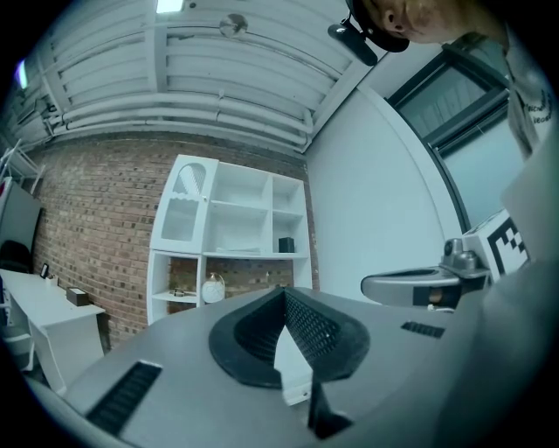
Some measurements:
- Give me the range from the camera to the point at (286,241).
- 92.6 cm
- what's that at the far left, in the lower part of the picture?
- it's a white desk with a few small things on top.
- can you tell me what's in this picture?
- it's a fisheye view of a room with a brick wall, a white shelving unit, a desk, big windows and a person leaning in at the top right, with a grey surface and a dark mesh-like piece up close.
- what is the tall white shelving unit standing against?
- the brick wall
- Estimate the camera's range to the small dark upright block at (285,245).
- 92.7 cm
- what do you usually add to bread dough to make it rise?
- yeast
